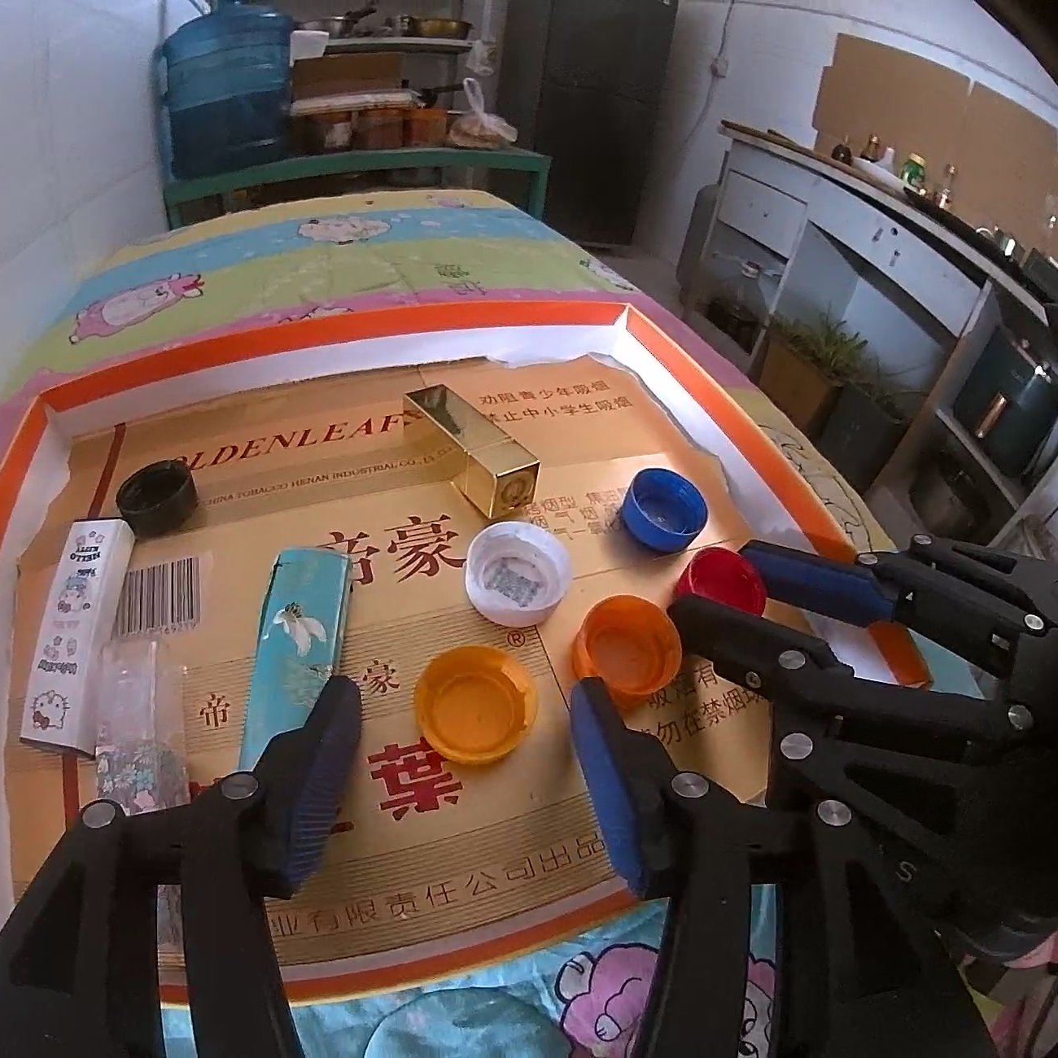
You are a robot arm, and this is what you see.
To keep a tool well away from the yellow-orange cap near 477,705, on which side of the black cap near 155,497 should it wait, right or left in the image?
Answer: left
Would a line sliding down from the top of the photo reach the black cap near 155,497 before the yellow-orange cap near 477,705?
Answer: yes
